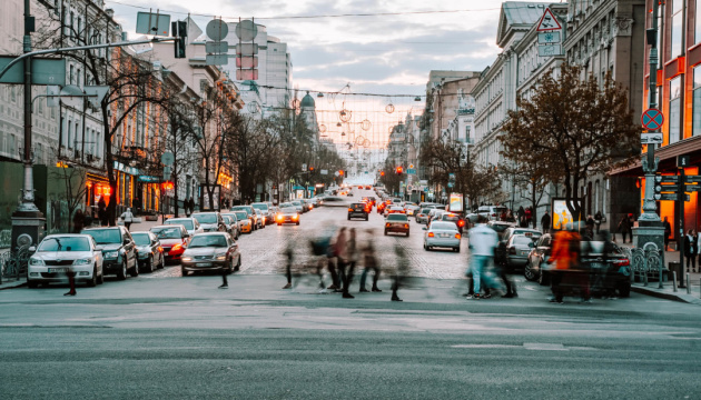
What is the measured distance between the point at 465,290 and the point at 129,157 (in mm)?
47194

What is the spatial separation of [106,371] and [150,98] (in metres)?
26.2

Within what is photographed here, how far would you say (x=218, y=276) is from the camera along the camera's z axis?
2852cm

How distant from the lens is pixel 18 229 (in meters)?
26.4

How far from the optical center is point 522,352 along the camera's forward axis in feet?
35.2

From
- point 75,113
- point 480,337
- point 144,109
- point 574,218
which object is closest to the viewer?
point 480,337

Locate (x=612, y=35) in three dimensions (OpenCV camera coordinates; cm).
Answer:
(1561, -984, 5178)

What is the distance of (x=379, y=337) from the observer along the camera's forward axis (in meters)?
12.0

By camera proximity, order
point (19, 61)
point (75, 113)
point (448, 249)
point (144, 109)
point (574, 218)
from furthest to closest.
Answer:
point (144, 109), point (75, 113), point (448, 249), point (574, 218), point (19, 61)

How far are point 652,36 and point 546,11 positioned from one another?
6.80 metres

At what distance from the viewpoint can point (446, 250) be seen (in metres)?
43.2

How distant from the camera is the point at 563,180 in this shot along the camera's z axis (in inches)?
1813

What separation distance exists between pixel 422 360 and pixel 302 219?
221ft

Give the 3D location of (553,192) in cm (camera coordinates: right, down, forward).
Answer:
(1654, -59, 7081)

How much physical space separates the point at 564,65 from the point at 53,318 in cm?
2981

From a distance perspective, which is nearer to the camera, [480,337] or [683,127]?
[480,337]

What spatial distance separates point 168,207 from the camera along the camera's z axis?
258 ft

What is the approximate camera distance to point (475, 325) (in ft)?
45.8

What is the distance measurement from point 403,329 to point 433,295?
8.60m

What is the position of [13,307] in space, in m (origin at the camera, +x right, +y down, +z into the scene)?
(-6.58, 2.10, 17.00)

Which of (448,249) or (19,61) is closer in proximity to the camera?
(19,61)

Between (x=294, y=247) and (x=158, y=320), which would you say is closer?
(x=158, y=320)

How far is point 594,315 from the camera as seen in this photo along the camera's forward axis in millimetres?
16906
